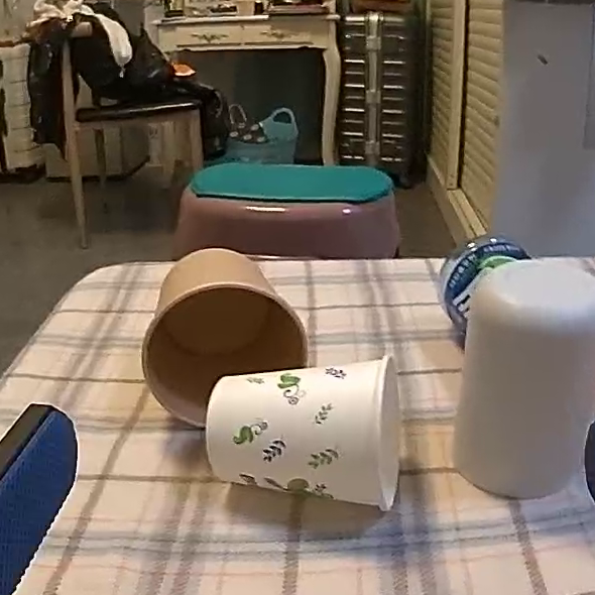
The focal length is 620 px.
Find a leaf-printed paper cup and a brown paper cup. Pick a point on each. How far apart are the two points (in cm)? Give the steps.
Leaf-printed paper cup: at (307, 434), depth ~ 25.4 cm
Brown paper cup: at (225, 348), depth ~ 38.2 cm
Offset across the image ~ 5.7 cm
Depth offset = 38.2 - 25.4 = 12.8 cm
Total distance = sqrt(offset across the image**2 + depth offset**2) = sqrt(5.7**2 + 12.8**2) = 14.0 cm
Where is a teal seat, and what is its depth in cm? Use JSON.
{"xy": [291, 183], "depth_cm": 95.7}
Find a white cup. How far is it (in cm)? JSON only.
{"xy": [534, 381], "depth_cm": 25.6}
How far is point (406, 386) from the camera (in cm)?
37.2
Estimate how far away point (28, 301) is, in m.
1.578
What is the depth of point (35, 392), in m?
0.353
